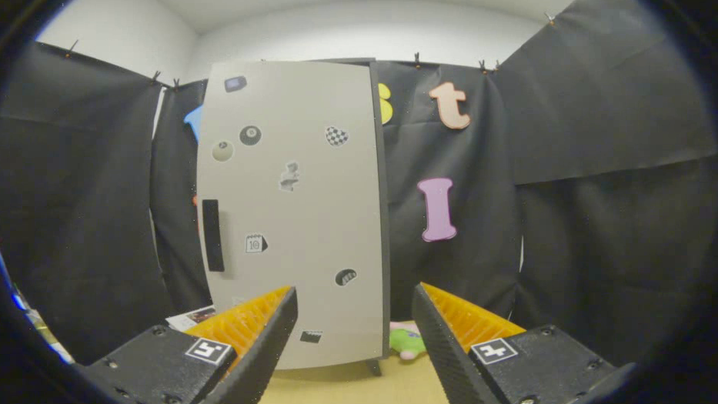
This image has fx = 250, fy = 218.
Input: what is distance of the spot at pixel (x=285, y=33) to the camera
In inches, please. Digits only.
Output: 48.9
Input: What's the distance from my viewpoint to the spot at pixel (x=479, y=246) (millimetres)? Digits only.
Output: 1042
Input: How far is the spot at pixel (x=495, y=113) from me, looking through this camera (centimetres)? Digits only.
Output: 101.0
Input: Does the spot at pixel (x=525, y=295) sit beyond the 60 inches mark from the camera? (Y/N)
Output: N
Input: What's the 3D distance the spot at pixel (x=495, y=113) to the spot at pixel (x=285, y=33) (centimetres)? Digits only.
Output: 144.6
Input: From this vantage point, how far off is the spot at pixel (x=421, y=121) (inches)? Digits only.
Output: 41.1
